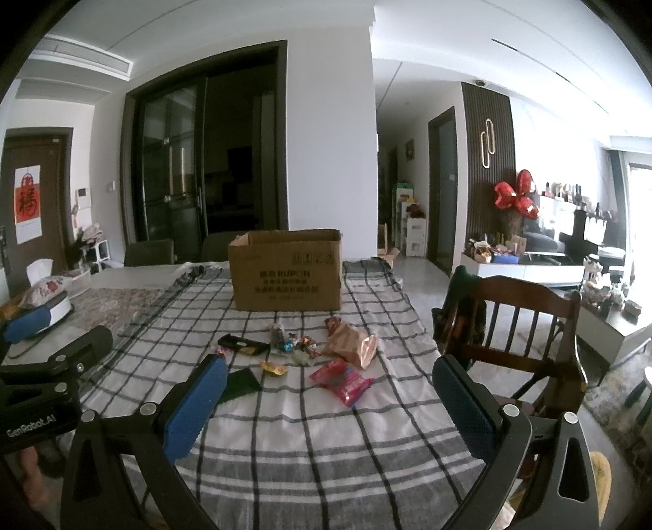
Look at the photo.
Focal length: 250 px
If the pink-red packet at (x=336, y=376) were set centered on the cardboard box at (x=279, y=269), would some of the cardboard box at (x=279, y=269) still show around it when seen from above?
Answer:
yes
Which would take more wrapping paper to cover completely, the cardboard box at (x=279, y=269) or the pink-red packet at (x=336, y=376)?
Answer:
the cardboard box
